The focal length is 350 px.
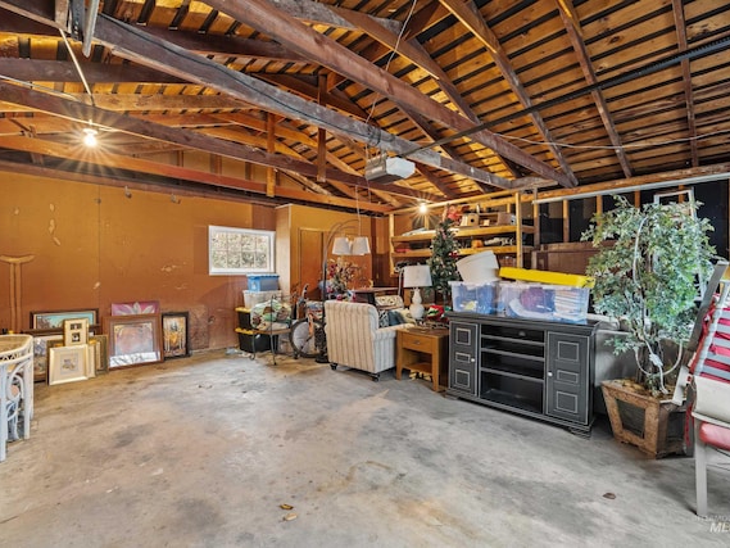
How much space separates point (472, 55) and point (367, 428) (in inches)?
158

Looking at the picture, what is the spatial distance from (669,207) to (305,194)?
559cm

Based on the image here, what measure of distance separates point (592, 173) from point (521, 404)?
4.21m

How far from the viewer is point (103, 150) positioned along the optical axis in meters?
4.74

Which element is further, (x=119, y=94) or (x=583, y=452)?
(x=119, y=94)

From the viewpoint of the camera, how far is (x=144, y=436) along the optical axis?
2.93 meters

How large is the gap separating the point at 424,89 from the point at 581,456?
14.0 ft

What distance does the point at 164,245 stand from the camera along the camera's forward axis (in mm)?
5770

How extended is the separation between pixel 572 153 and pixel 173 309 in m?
6.92

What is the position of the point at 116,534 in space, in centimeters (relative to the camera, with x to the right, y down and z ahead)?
(-137, 143, 183)

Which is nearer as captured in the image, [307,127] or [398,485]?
[398,485]

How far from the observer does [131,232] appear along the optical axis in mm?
5438

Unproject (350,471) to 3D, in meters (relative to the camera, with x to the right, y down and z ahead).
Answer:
(-0.11, 1.42, 2.48)

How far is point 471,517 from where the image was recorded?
2047 mm

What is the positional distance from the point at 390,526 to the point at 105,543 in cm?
153

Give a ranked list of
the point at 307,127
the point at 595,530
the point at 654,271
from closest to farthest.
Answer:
the point at 595,530
the point at 654,271
the point at 307,127

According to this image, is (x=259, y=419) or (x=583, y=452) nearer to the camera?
(x=583, y=452)

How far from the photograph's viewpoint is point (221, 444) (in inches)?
112

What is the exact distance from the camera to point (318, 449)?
9.08 ft

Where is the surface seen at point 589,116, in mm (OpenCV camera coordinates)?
(2782, -1967, 4463)

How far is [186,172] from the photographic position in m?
5.41

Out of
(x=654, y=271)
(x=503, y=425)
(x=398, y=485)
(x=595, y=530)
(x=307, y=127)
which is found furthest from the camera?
(x=307, y=127)

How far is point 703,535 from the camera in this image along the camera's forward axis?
77.1 inches
